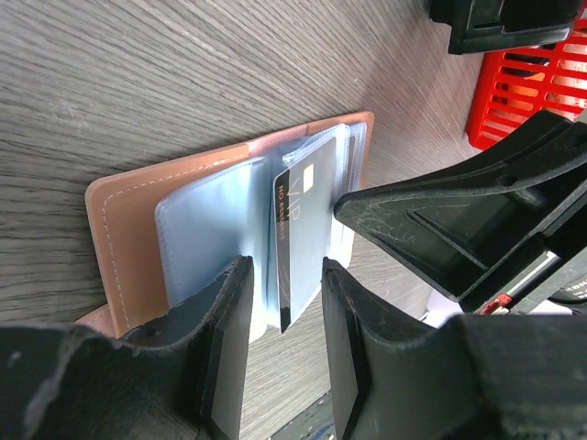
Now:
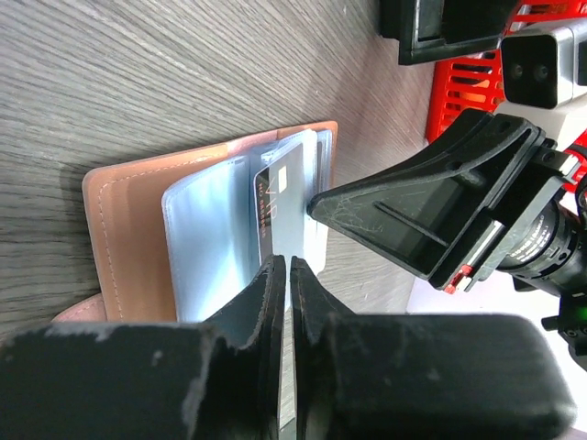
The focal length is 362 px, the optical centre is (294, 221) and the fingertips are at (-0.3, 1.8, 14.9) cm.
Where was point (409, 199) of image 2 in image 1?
[449, 211]
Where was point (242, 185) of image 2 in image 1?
[261, 187]
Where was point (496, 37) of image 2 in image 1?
[565, 26]
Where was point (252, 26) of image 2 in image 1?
[291, 4]
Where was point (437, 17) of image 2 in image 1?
[498, 1]
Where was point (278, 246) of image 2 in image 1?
[298, 247]
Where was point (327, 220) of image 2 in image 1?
[353, 224]
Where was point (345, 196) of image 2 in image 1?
[374, 201]
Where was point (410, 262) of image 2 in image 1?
[440, 280]
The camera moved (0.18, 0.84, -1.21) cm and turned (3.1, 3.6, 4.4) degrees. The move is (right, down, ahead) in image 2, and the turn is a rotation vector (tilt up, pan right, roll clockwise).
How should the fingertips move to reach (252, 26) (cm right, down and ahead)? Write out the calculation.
Same point in image 1: (291, 4)
Lens distortion: small
Corrected for the turn = (291, 4) rotated by (-3.1, -3.6, -4.4) degrees = (253, 31)
Parallax in y = 31 - 26 = 5 px, too small to triangulate
Depth ≈ 14.7 cm
Right of the camera ≈ -1.7 cm
Down from the camera ≈ -8.1 cm
From the fingertips = (right, down, depth) - fingertips = (-1.7, -8.1, 14.7) - (-0.3, 1.8, 14.9) = (-1.4, -9.9, -0.2) cm
Between the fingers? no
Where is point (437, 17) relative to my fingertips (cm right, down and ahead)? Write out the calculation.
Same point in image 1: (498, 1)
Lens distortion: small
Corrected for the turn = (498, 1) rotated by (-3.1, -3.6, -4.4) degrees = (448, 20)
Parallax in x = 448 - 437 = 11 px
Pixels from centre = 448 - 294 = 154 px
Depth = (focal length · move right - pixels from centre · move ahead) / parallax = (362 · 0.18 - 154 · (-1.21)) / 11 = (65.16 - (-186.34)) / 11 = 251.5 / 11 = 22.9 cm
Right of the camera ≈ 9.2 cm
Down from the camera ≈ -13.2 cm
From the fingertips = (right, down, depth) - fingertips = (9.2, -13.2, 22.9) - (-0.3, 1.8, 14.9) = (9.5, -15.0, 8.0) cm
Between the fingers? no
